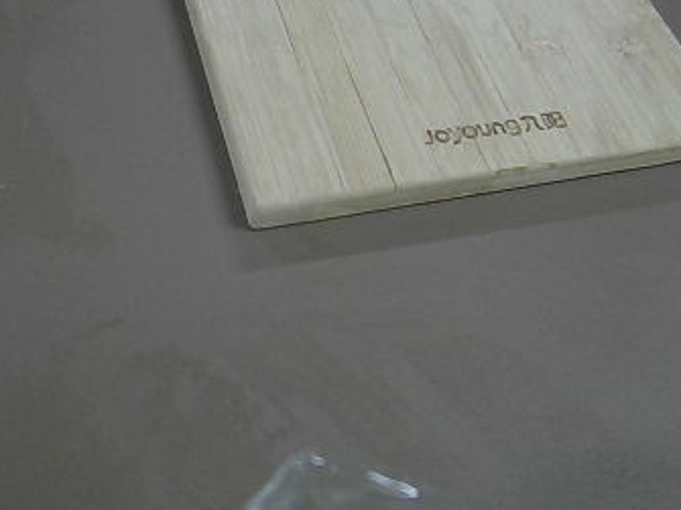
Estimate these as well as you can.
<question>The point at (531, 187) is how far from the camera?</question>
<answer>17.3 in</answer>
<question>By what amount is the point at (501, 13) deeper than the point at (283, 200)?</question>
<answer>3.2 in</answer>
<question>Please report the distance between the lens and the point at (604, 218).</question>
<answer>17.2 in</answer>
<question>In three-dimensional space, how far apart are the point at (572, 236) and the point at (501, 13)?</question>
<answer>5.0 in</answer>
<question>Report the depth value at the point at (535, 189).</question>
<answer>17.3 in</answer>
